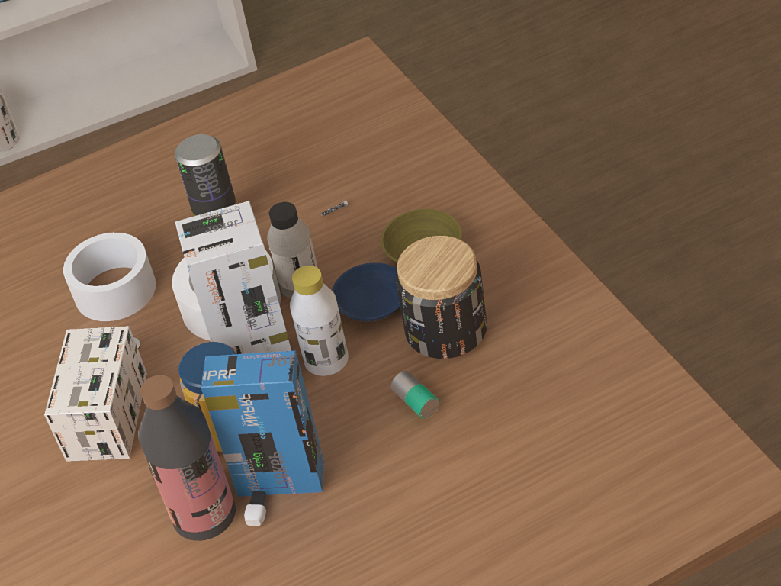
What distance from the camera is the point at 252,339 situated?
4.921ft

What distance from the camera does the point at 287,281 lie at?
5.300ft

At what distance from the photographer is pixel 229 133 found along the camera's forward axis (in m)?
1.855

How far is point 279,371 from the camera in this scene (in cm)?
133.2

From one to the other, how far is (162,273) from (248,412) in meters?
0.385

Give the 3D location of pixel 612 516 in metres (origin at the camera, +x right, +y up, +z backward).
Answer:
(0.211, -0.214, -1.383)

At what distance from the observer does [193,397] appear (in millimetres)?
1435

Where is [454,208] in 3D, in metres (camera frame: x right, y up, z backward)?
(0.076, 0.099, -1.706)

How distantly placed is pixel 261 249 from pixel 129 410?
24.1 cm

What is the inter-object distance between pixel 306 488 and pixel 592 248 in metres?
1.457

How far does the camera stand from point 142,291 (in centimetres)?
164.5

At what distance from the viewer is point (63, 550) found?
1.436 m

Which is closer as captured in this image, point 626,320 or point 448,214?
point 626,320

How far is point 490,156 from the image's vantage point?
3.012 m

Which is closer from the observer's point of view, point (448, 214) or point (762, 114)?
point (448, 214)

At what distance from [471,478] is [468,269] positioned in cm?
21.3

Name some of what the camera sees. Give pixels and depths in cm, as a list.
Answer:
- can (204, 174): 162.6 cm

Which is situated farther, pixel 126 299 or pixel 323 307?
pixel 126 299
